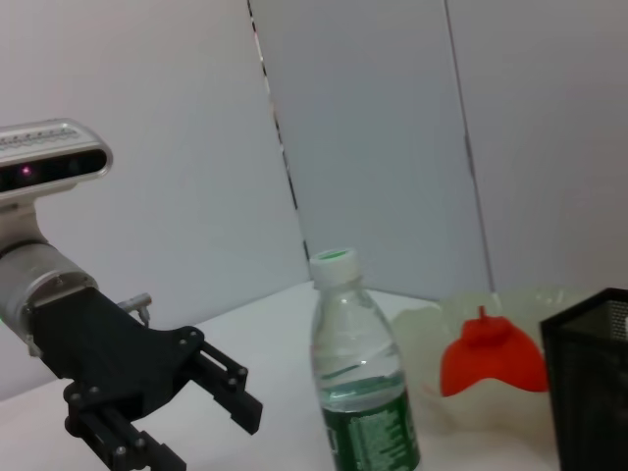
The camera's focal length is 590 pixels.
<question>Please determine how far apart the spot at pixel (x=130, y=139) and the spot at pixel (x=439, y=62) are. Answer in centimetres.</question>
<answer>The direct distance between the spot at pixel (x=130, y=139) and the spot at pixel (x=439, y=62) works out to 46.1 centimetres.</answer>
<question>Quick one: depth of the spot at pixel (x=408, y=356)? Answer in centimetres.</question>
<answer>The spot at pixel (x=408, y=356) lies at roughly 56.2 centimetres from the camera.</answer>
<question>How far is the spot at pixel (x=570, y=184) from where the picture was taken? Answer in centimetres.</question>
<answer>Looking through the camera, the spot at pixel (x=570, y=184) is about 57.8 centimetres away.</answer>
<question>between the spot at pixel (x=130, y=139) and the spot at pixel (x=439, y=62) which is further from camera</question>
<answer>Of the pair the spot at pixel (x=130, y=139) and the spot at pixel (x=439, y=62), the one farther out is the spot at pixel (x=130, y=139).</answer>
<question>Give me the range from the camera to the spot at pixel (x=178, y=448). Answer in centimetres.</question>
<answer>From where the picture was taken, the spot at pixel (x=178, y=448) is about 56.4 centimetres away.</answer>
